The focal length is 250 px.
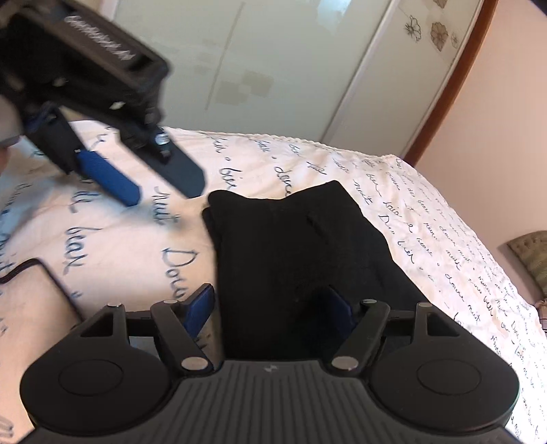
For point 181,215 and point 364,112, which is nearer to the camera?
point 181,215

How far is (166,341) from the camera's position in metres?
0.07

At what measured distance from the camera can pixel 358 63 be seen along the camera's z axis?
67.2cm

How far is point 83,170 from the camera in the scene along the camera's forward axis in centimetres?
14.6

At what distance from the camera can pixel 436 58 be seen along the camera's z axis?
2.731 feet

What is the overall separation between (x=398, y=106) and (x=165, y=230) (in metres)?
1.18

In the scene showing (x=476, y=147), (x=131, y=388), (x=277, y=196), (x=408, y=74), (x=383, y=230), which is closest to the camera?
(x=131, y=388)

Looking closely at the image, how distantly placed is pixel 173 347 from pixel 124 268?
9.1cm

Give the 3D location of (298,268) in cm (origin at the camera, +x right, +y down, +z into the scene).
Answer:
(1.8, 2.6, 17.1)

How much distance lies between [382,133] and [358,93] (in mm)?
340

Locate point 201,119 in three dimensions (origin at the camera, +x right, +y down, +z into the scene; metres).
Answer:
(-0.180, -0.286, 0.595)

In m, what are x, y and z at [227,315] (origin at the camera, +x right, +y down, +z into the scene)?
(-0.024, 0.045, 0.130)

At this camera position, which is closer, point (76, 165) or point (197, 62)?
point (76, 165)

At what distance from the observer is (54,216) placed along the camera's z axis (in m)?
0.13

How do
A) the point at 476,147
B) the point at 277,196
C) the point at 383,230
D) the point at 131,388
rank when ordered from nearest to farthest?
the point at 131,388 < the point at 277,196 < the point at 383,230 < the point at 476,147

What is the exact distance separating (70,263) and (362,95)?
0.98 metres

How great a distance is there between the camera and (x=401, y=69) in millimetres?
795

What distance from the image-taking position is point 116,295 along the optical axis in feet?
0.38

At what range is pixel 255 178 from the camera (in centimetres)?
25.5

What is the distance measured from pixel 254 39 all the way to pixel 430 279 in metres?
0.62

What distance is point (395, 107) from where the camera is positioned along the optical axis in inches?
38.00

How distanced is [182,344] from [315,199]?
19.0 centimetres

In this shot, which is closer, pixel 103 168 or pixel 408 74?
pixel 103 168
